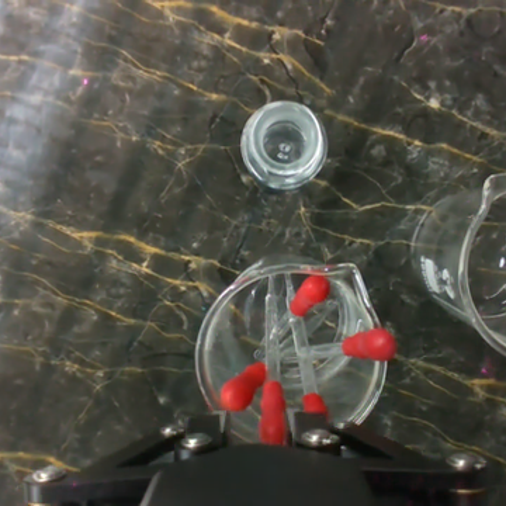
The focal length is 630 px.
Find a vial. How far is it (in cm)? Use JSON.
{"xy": [284, 135], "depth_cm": 30.7}
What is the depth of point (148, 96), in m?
0.38
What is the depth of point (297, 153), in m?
0.31
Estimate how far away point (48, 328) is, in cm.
38.8
